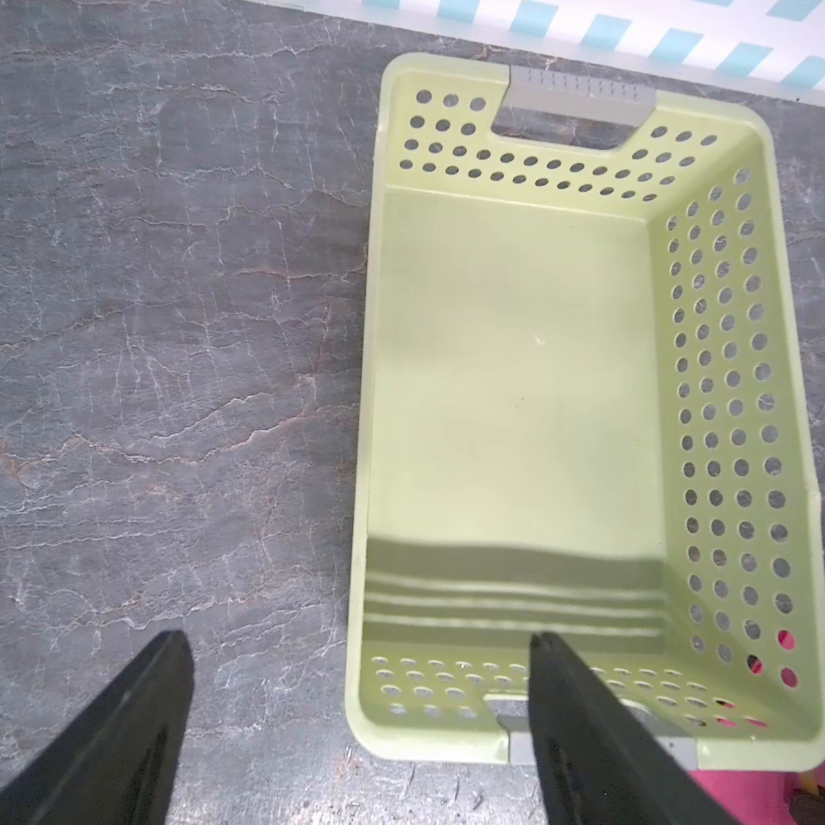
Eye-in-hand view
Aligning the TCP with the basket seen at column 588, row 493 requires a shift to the right.
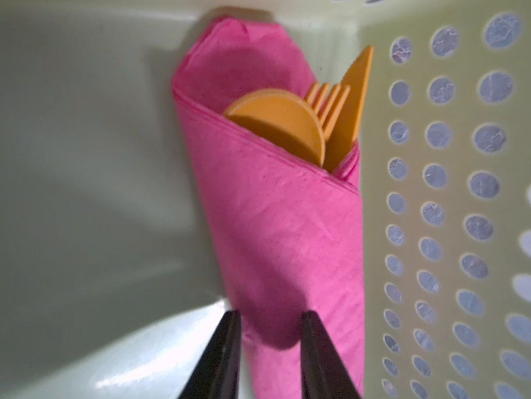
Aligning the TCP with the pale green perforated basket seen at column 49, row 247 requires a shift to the left.
